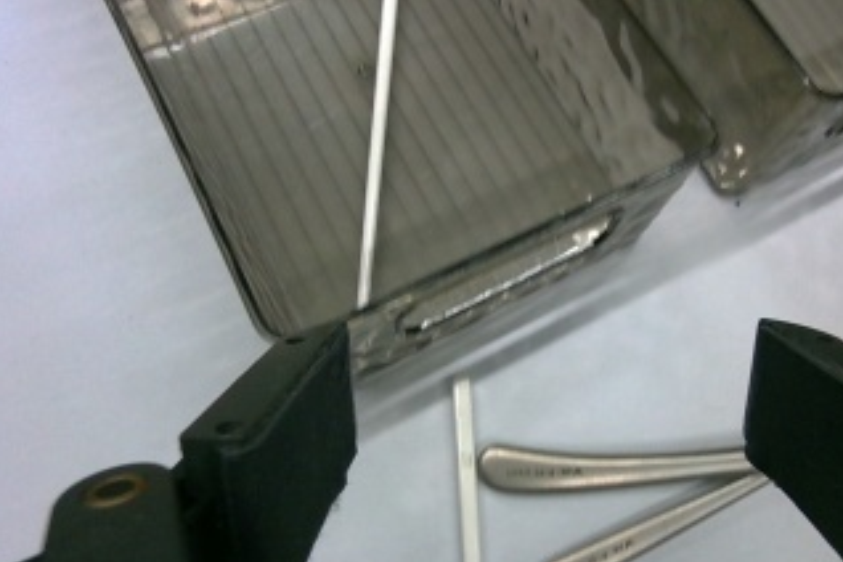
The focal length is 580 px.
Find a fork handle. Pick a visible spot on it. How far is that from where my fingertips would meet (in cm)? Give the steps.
Where the fingertips would meet: at (554, 354), depth ~ 11.4 cm
Fork handle: at (515, 467), depth ~ 22.3 cm
Ahead = object depth - fingertip depth = 22.3 - 11.4 = 10.9 cm
Right of the fingertips ~ -0.6 cm
Down from the fingertips ~ 5.1 cm
Total distance = sqrt(ahead**2 + right**2 + down**2) = sqrt(10.9**2 + (-0.6)**2 + 5.1**2) = 12.0 cm
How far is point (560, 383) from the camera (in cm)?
23.7
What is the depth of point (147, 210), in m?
0.241
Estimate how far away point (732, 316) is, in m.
0.251
